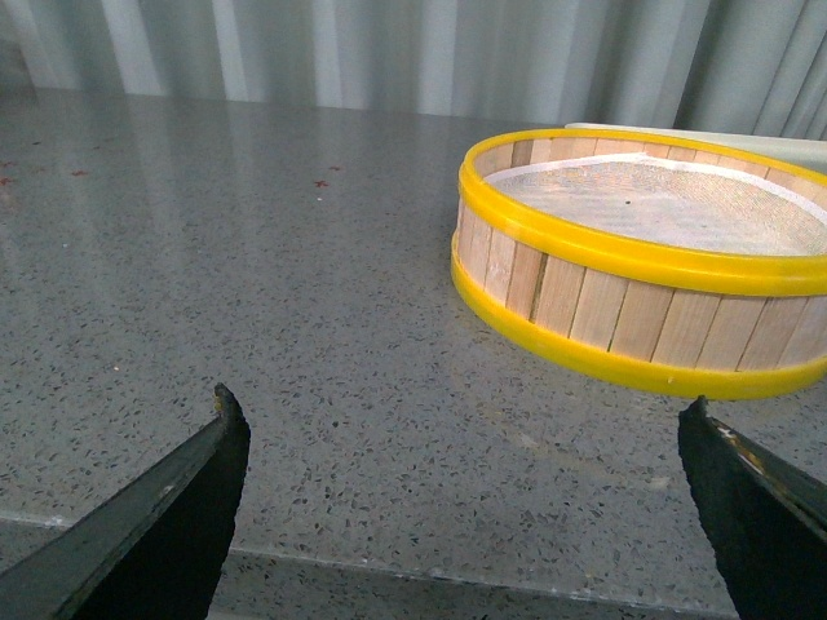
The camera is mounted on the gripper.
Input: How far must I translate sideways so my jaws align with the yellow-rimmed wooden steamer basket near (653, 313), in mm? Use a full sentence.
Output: The side offset from the fingertips to the yellow-rimmed wooden steamer basket near (653, 313) works out to 90 mm right.
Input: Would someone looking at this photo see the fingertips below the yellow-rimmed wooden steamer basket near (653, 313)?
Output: Yes.
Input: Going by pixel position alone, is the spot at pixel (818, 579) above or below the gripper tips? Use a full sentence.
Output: In the photo, the spot at pixel (818, 579) is below the gripper tips.
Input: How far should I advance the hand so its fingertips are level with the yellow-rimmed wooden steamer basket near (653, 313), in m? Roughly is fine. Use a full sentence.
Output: Looking down the gripper's axis, the fingertips are behind the yellow-rimmed wooden steamer basket near (653, 313) by 0.11 m.
